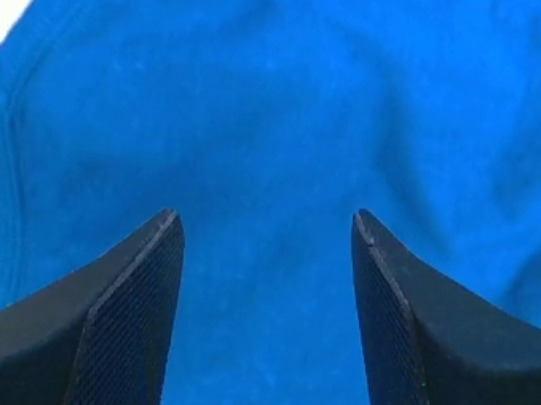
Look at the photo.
Estimate how far from the lens pixel (x=485, y=123) is.
226 mm
Camera-to-pixel (x=230, y=238) range?
218 mm
camera to pixel (x=379, y=90) distance pls
218 mm
What's the z-distance of pixel (x=406, y=29) from the camera?
217 mm
